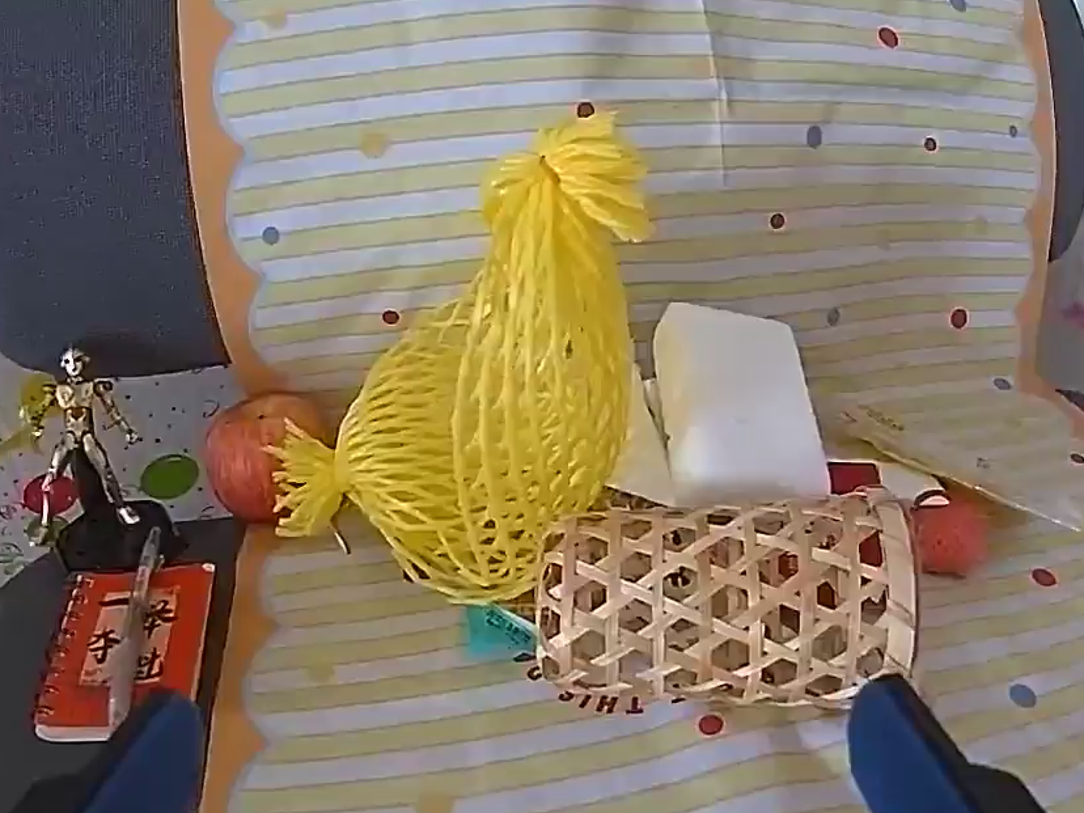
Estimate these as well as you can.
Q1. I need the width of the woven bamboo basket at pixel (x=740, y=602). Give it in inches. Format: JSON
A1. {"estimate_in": 2.7}

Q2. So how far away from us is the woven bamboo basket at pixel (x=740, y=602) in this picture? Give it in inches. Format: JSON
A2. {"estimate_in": 10.6}

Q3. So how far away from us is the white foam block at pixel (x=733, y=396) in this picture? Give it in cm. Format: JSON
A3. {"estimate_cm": 35.9}

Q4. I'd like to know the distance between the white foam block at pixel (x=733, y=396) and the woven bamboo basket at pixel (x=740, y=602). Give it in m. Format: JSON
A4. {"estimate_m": 0.122}

